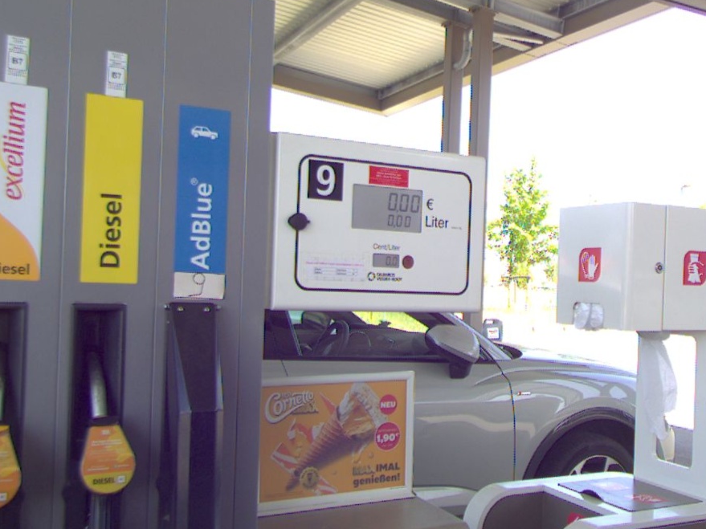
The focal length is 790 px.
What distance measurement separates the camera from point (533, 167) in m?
33.4

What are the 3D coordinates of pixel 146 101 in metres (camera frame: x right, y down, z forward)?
(-0.40, -0.31, 1.63)

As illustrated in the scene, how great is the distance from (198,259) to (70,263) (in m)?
0.24

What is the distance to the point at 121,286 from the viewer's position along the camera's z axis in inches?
54.6

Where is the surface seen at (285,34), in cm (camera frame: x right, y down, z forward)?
(-14, -46, 167)

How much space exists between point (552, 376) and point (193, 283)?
8.32ft

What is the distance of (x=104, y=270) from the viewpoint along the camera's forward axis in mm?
1363

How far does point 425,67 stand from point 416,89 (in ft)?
0.18

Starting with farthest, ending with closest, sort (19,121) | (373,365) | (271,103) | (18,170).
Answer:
(373,365)
(271,103)
(18,170)
(19,121)

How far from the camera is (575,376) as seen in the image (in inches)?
148

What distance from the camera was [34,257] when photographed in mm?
1342

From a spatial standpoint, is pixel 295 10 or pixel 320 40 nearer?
pixel 295 10

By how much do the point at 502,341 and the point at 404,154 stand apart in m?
2.00

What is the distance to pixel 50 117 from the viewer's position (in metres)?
1.37

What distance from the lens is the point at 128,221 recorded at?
1.44 m

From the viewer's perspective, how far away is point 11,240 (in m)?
1.30

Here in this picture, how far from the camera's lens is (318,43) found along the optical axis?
1724 mm

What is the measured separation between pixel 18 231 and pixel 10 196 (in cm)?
10

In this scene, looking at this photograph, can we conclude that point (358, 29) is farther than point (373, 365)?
No

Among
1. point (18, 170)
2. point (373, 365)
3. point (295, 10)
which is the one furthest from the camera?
point (373, 365)

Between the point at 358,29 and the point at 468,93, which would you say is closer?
the point at 358,29

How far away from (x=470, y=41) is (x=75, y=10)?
835 millimetres

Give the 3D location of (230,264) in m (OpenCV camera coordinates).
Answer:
(-0.22, 0.00, 1.47)
